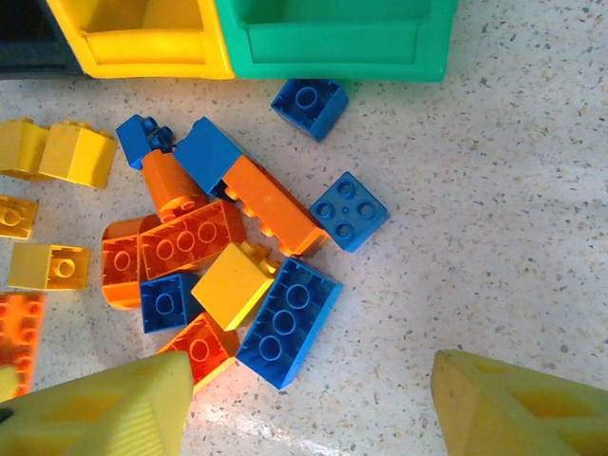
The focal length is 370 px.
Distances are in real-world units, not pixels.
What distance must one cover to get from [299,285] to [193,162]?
0.320 feet

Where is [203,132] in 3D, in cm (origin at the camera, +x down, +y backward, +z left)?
(-6.0, -22.3, 6.1)

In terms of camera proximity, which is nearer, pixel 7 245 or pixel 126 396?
pixel 126 396

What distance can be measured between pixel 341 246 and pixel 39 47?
26.5 cm

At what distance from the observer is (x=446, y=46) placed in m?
0.17

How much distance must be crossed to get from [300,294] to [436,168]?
10.3cm

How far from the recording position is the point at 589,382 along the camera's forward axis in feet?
0.56

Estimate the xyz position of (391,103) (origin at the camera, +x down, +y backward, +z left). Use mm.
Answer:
(-76, -220, -51)

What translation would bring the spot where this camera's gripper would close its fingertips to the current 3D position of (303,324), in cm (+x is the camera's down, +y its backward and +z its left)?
(1.6, -11.0, 0.2)

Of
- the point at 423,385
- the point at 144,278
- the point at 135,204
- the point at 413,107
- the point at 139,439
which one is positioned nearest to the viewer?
the point at 139,439

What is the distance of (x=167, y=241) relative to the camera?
235mm

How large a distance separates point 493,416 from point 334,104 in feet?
0.60

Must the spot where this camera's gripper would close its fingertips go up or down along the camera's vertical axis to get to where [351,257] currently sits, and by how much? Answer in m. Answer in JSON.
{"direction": "up", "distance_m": 0.019}

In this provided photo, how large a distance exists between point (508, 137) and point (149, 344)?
0.842 ft

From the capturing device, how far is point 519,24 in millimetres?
202

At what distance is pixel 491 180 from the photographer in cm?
19.7

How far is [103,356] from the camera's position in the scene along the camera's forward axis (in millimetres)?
265

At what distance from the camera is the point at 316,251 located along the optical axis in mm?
220

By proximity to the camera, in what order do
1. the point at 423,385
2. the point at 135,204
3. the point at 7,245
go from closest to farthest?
the point at 423,385 < the point at 135,204 < the point at 7,245

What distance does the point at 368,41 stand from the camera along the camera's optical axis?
186mm

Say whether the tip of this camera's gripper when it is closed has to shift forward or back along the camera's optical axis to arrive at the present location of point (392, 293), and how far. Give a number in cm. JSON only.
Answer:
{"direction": "forward", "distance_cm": 11.3}

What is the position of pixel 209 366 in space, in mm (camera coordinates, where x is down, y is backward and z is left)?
(77, -213, 55)

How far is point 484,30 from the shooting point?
0.681 feet

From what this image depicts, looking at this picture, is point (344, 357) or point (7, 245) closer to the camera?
point (344, 357)

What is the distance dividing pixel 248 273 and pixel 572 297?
162 mm

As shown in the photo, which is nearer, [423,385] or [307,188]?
[423,385]

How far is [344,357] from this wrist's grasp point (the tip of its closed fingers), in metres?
0.12
